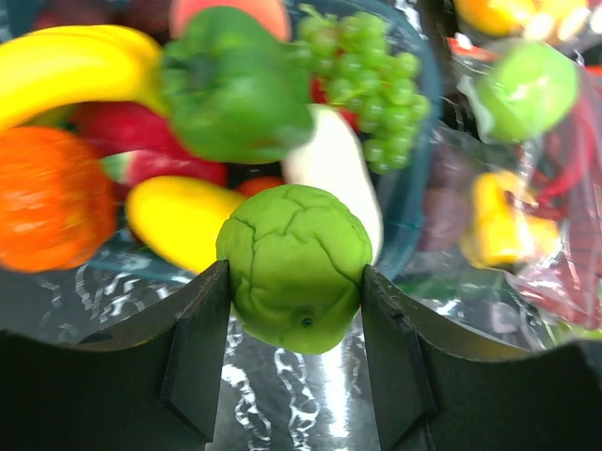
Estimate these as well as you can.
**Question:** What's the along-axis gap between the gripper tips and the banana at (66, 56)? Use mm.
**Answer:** About 110 mm

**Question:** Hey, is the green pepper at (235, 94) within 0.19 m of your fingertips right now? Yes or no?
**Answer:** Yes

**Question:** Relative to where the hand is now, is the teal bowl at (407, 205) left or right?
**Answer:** Right

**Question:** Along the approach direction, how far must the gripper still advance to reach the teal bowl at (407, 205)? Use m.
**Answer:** About 0.114 m

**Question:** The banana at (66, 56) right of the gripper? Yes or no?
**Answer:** No

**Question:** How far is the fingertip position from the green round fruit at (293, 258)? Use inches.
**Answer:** About 0.9 in

